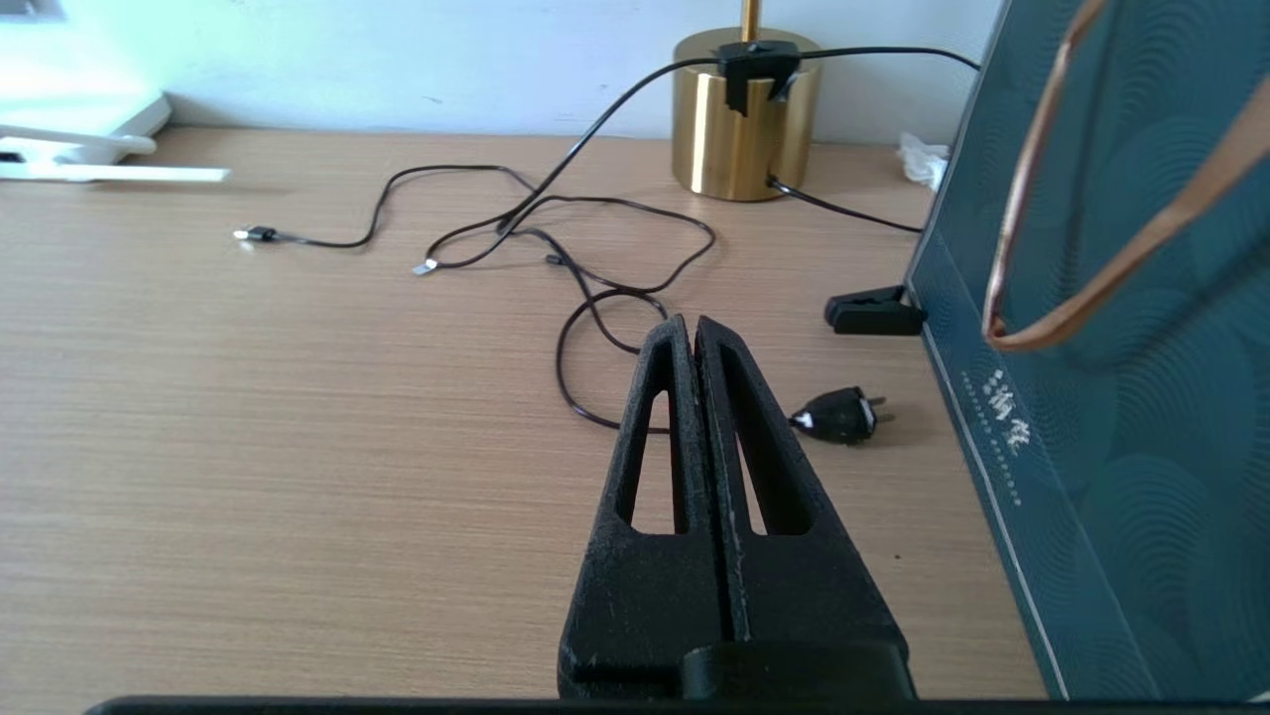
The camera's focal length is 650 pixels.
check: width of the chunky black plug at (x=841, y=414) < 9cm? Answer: Yes
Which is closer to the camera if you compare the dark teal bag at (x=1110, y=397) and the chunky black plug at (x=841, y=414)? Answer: dark teal bag
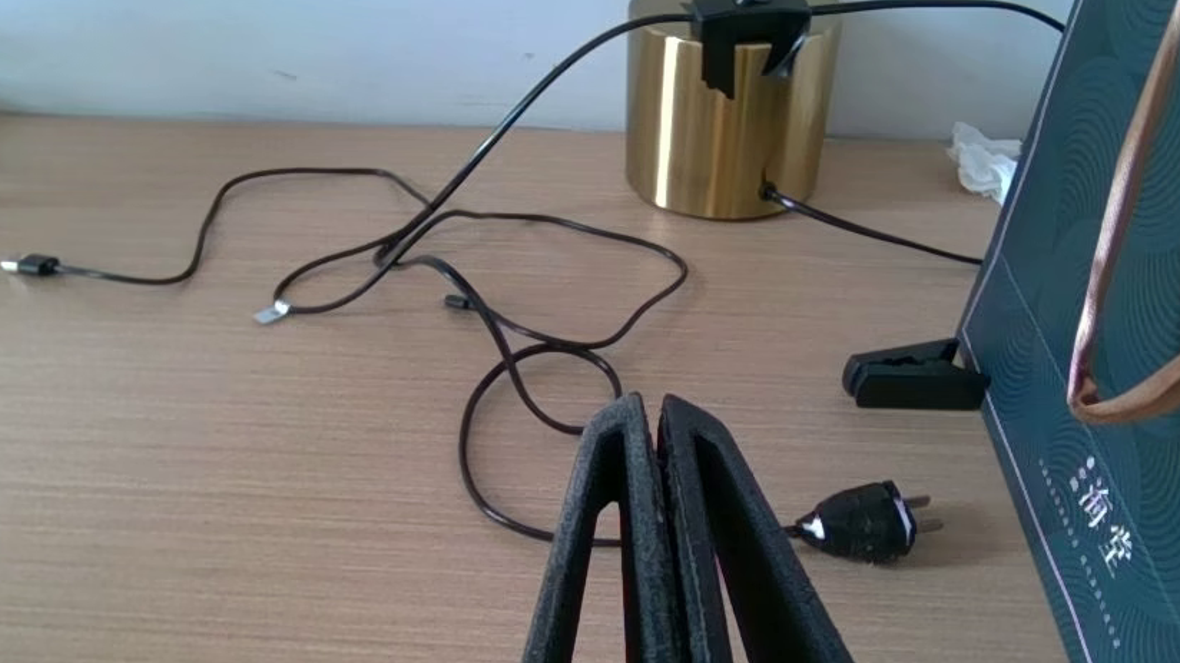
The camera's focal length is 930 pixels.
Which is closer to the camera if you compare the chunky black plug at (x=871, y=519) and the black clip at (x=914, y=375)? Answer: chunky black plug
